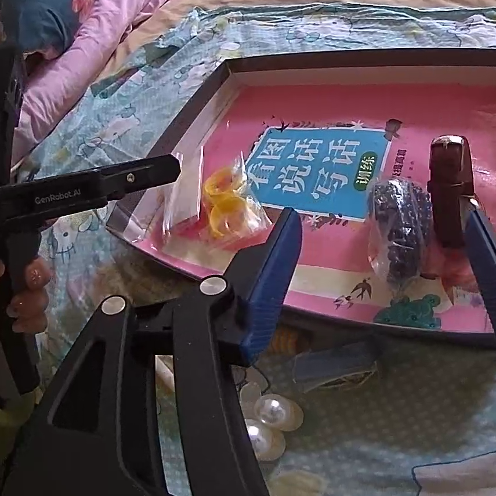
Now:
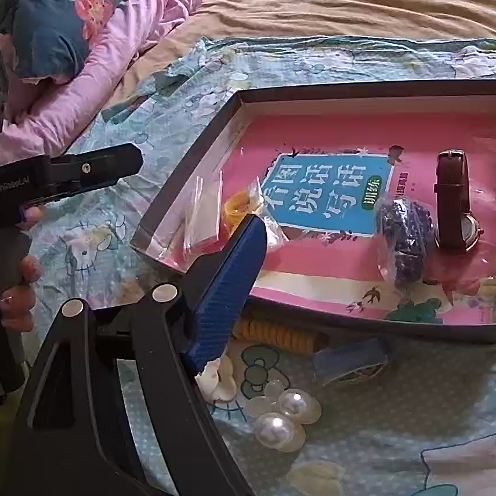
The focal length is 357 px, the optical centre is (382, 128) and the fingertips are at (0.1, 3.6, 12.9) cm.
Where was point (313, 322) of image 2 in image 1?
[297, 318]
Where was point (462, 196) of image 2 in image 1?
[463, 181]
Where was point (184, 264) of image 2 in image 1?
[161, 248]
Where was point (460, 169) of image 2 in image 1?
[457, 157]
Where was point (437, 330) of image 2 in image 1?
[433, 333]
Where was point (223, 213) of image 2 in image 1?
[203, 191]
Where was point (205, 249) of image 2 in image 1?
[185, 231]
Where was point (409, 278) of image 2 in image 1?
[403, 273]
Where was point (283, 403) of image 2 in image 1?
[259, 409]
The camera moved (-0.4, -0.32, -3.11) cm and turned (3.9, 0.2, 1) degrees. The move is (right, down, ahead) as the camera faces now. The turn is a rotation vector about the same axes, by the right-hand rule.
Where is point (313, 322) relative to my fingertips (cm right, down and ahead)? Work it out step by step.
In image 1: (297, 318)
Lens distortion: significant, but it mostly cancels in the depth
With the camera's turn undone = (297, 318) rotated by (-3.9, -0.2, -1) degrees = (296, 352)
Disparity in y = 352 − 322 = 30 px
Pixels from centre = 352 − 128 = 224 px
Depth = (focal length × move down − pixels from centre × move ahead) ÷ disparity = (357 × (-0.32) − 224 × (-3.11)) ÷ 30 = (-114.24 − (-696.64)) ÷ 30 = 582.4 ÷ 30 = 19.4 cm
Right of the camera ≈ -4.3 cm
Down from the camera ≈ 12.0 cm
Offset = (right, down, depth) − fingertips = (-4.3, 12.0, 19.4) − (0.1, 3.6, 12.9) = (-4.4, 8.4, 6.5) cm
If I closed now, would that point be between the fingertips? no
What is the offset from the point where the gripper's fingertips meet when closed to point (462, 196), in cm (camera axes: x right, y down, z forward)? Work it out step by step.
In image 1: (463, 181)
Lens distortion: small
With the camera's turn undone = (463, 181) rotated by (-3.9, -0.2, -1) degrees = (464, 205)
Disparity in y = 205 − 196 = 9 px, too small to triangulate
Depth ≈ 20.6 cm
Right of the camera = (x − centre x) × depth ÷ focal length = (462 − 382) × 20.6 ÷ 357 = 4.6 cm
Down from the camera = (y − centre y) × depth ÷ focal length = (196 − 128) × 20.6 ÷ 357 = 3.9 cm
Offset = (right, down, depth) − fingertips = (4.6, 3.9, 20.6) − (0.1, 3.6, 12.9) = (4.5, 0.3, 7.7) cm
If I closed now, would that point be between the fingertips? no
